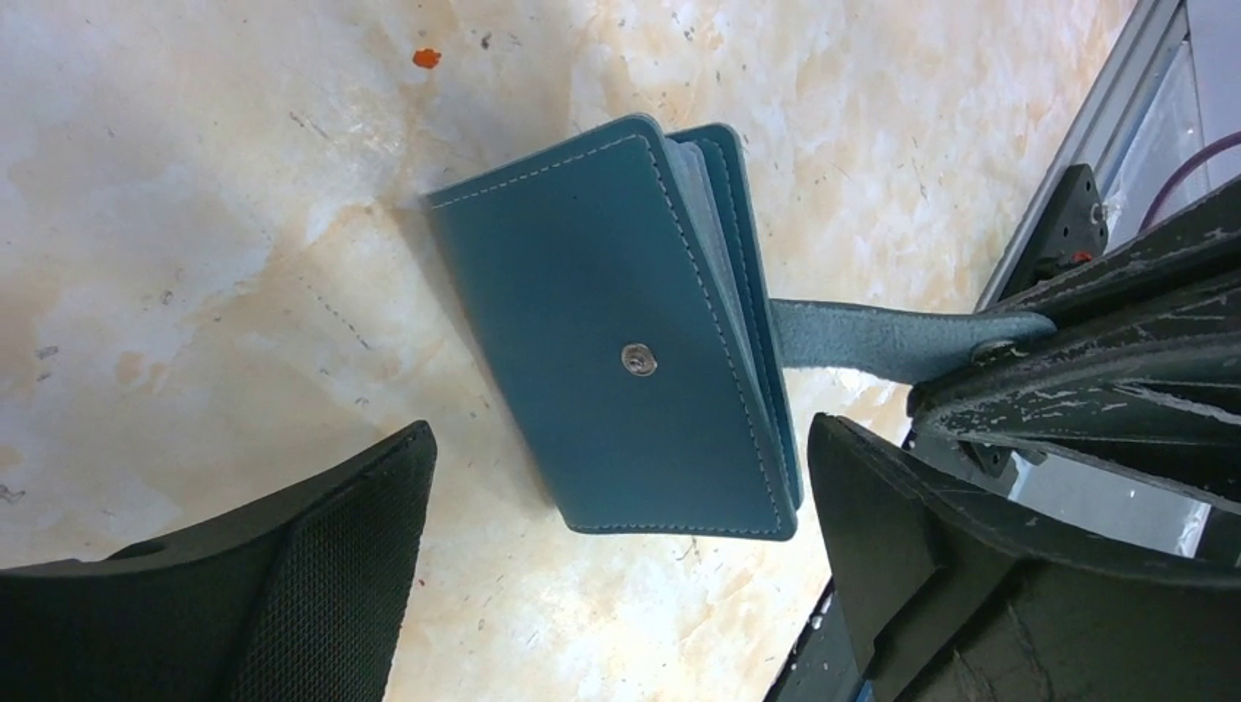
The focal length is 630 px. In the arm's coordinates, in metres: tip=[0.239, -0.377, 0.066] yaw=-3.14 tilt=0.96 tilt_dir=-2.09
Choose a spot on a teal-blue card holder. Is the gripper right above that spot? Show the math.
Teal-blue card holder: at (630, 337)
Spot straight below the gripper: (594, 422)
Gap right in the picture ~ -0.001 m
Gap up in the picture ~ 0.023 m
Picture right, in the arm's axes = (cos(yaw), sin(yaw)) = (cos(-3.14), sin(-3.14)) = (-1.000, -0.002)
Picture up, in the arm's axes = (-sin(yaw), cos(yaw)) = (0.002, -1.000)
Move = gap right * picture right + gap up * picture up = -0.001 * (-1.000, -0.002) + 0.023 * (0.002, -1.000) = (0.001, -0.023) m
Target = tip + move = (0.239, -0.377) + (0.001, -0.023) = (0.240, -0.400) m
Length of the move = sqrt(0.001**2 + (-0.023)**2) = 0.023 m
Lined up (within 0.02 m)? 0.023 >= 0.02, so no
